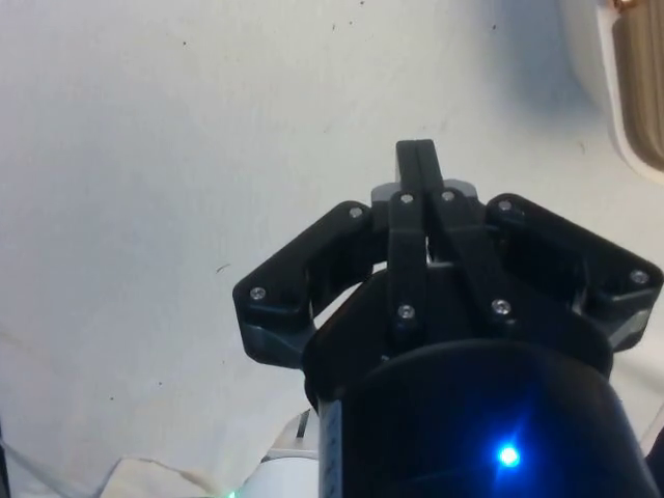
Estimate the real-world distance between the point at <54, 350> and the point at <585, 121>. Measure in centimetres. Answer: 56.8 cm
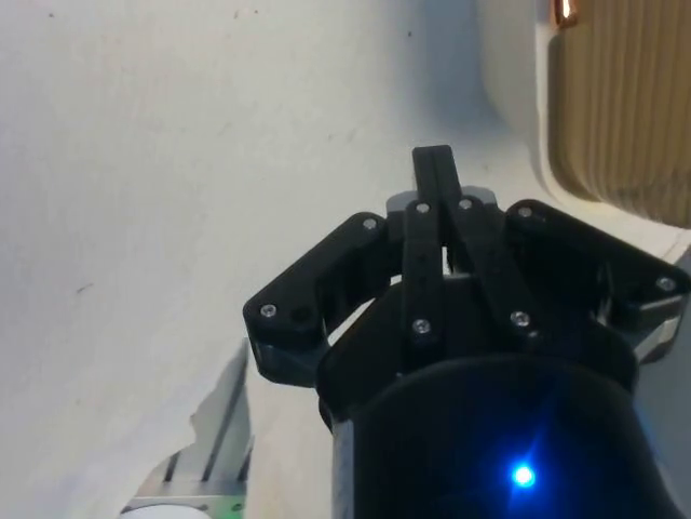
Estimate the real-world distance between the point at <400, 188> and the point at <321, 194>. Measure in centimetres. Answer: 7.0 cm
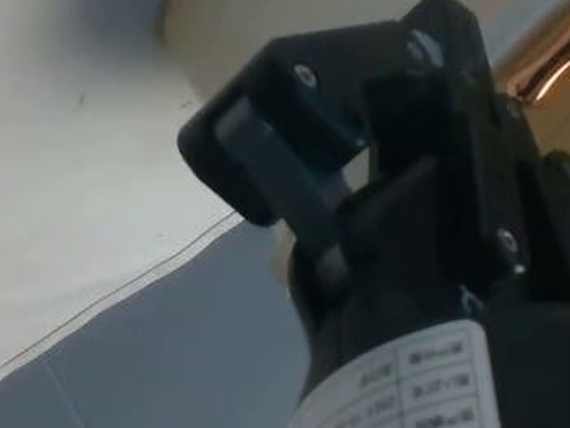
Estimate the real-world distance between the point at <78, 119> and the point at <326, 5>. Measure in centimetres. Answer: 16.5 cm
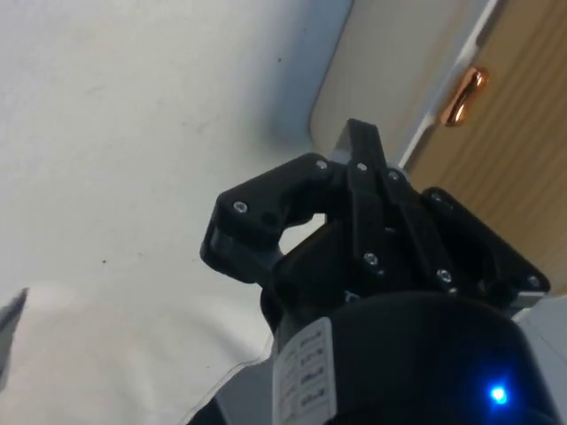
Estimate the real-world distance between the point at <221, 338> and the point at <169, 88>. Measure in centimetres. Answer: 42.4 cm
